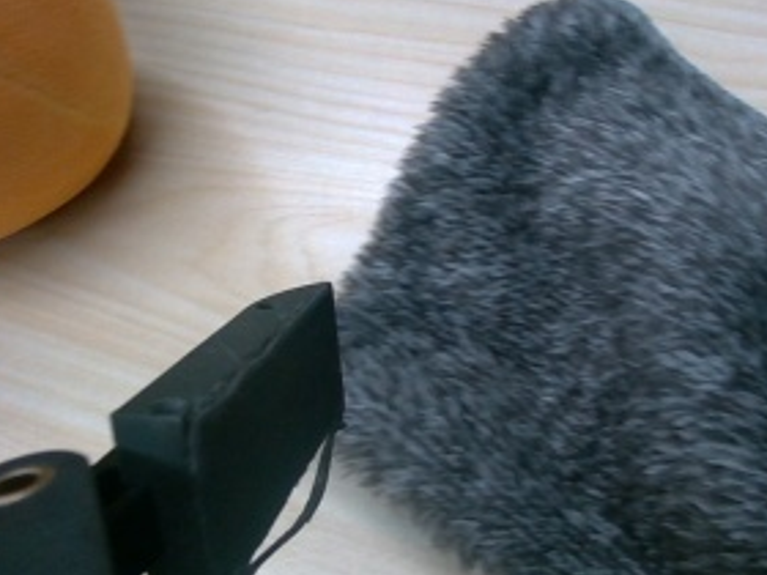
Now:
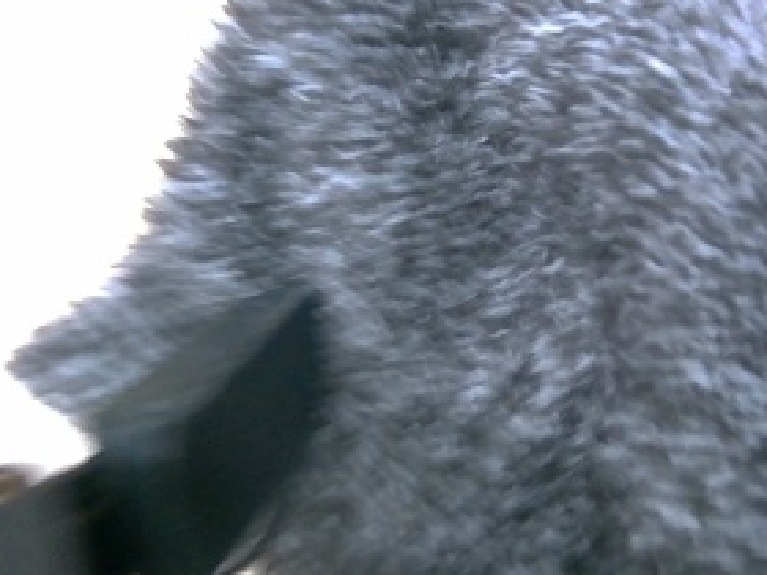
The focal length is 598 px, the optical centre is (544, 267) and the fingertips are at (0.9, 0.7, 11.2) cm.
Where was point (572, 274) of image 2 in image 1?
[599, 321]
